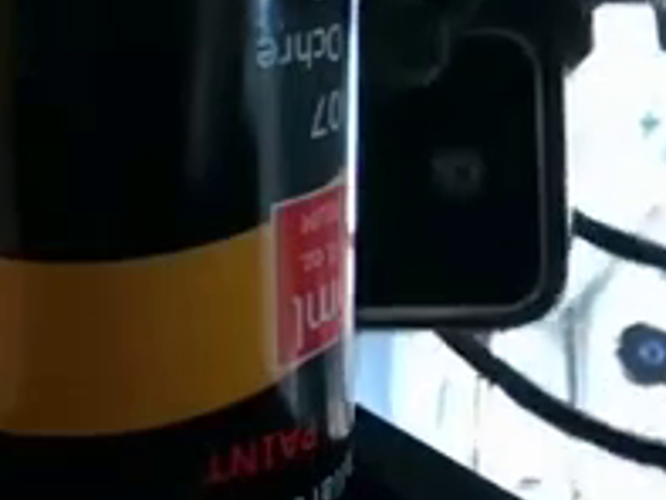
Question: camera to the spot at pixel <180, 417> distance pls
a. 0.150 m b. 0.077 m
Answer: b

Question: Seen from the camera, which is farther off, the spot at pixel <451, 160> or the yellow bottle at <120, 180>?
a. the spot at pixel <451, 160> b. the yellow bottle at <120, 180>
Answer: a

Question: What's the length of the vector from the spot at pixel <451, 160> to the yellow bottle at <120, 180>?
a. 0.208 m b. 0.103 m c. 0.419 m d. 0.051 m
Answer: b

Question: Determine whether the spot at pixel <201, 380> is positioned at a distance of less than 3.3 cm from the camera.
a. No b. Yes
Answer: a

